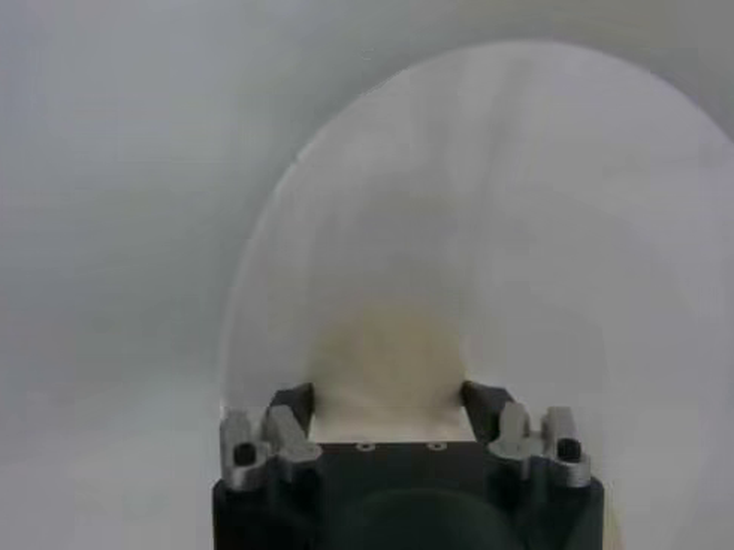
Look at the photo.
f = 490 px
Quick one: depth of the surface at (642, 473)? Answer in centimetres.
approximately 27.1 centimetres
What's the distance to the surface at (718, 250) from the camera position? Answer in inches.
approximately 10.7 inches
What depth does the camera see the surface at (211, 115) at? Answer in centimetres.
approximately 22.3 centimetres
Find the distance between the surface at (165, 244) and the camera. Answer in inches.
approximately 8.6 inches
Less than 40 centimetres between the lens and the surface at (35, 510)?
yes
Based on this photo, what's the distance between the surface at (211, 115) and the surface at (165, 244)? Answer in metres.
approximately 0.062 metres
